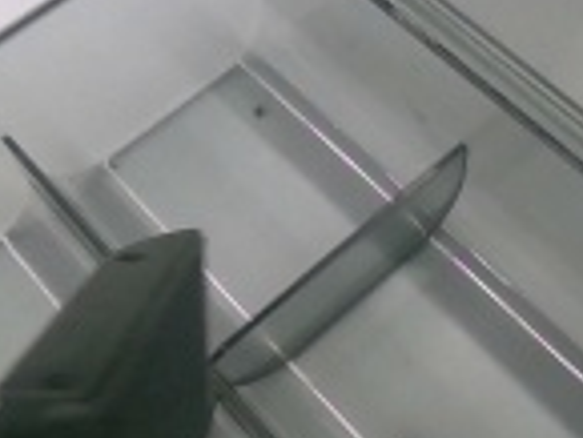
Operator: So is the curved divider at (x=351, y=283) further from the camera than 24cm, would you say?
Robot: nope
